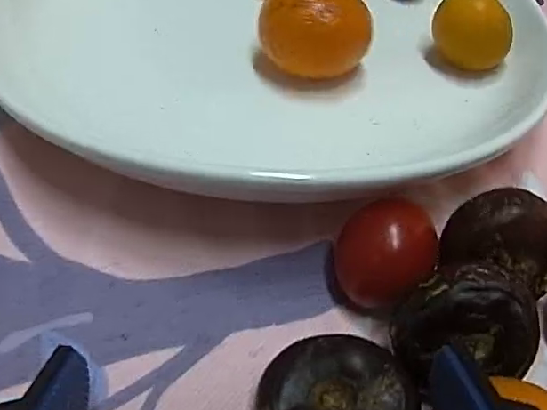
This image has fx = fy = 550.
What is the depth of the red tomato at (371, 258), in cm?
15.5
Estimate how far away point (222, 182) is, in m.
0.14
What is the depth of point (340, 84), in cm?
22.0
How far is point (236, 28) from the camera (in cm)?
24.5
